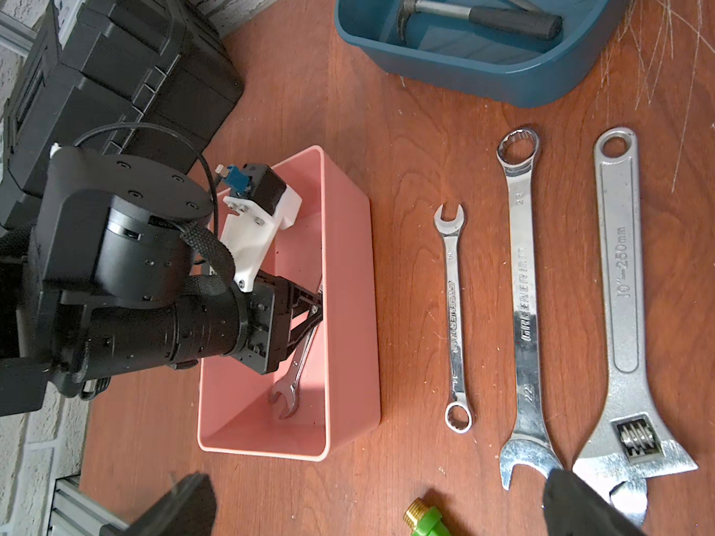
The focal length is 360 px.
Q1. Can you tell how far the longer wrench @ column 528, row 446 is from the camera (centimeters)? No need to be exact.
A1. Approximately 25 centimeters.

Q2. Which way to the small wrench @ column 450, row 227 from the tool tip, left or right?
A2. That's right.

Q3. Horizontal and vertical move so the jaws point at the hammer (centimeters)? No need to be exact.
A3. Adjust 11 centimeters to the right and 14 centimeters up.

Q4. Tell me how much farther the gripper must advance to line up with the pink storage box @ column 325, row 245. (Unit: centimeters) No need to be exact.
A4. Around 20 centimeters forward.

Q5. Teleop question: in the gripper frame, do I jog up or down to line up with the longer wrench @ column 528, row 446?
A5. To aim directly at the longer wrench @ column 528, row 446, the end effector must shift, in its own frame, down.

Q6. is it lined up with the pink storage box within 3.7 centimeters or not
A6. no

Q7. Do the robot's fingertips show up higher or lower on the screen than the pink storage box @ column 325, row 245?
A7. In the picture, the robot's fingertips appear lower than the pink storage box @ column 325, row 245.

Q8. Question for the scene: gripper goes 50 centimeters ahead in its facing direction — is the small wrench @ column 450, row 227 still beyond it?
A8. no

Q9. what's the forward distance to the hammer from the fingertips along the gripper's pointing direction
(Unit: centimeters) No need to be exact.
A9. About 29 centimeters, forward only.

